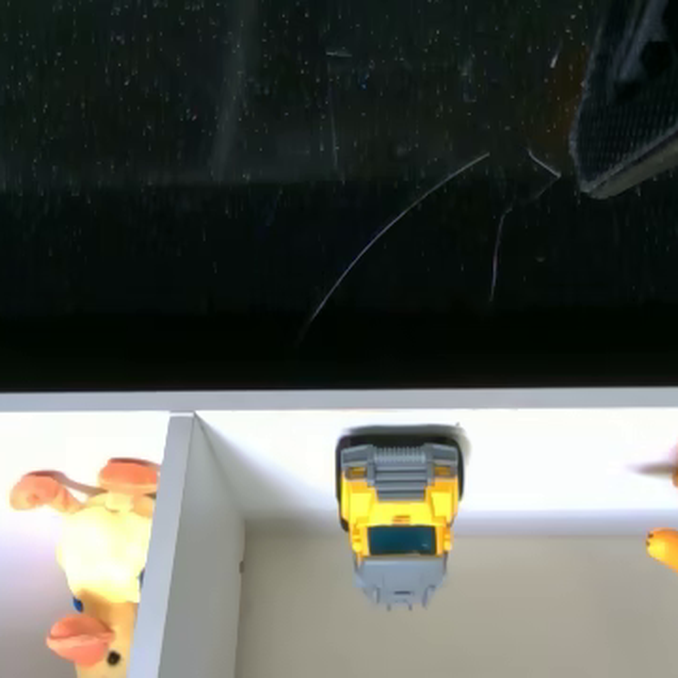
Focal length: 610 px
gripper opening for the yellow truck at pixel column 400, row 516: 0.052 meters
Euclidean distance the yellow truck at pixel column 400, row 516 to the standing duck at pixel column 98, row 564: 0.174 meters
